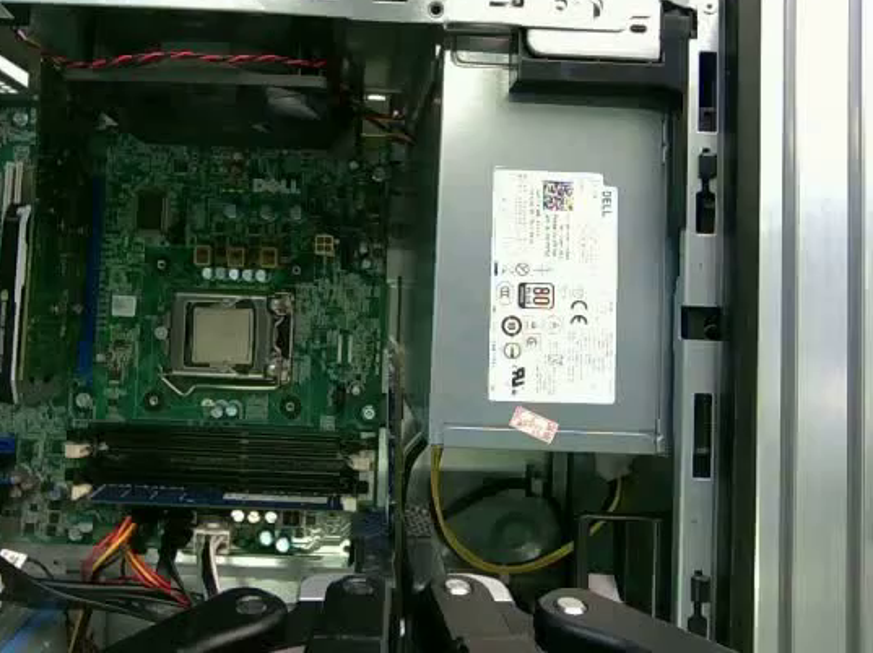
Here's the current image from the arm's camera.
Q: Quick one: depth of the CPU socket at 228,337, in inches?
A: Depth: 13.7in.
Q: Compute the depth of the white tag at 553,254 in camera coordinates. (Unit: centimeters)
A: Approximately 21.6cm.
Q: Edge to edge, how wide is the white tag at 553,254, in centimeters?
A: Approximately 4.1cm.
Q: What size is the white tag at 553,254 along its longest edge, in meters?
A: I'd put the white tag at 553,254 at 0.077m.
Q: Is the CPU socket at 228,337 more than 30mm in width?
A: yes
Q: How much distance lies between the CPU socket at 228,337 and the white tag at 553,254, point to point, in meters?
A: It comes to 0.193m.
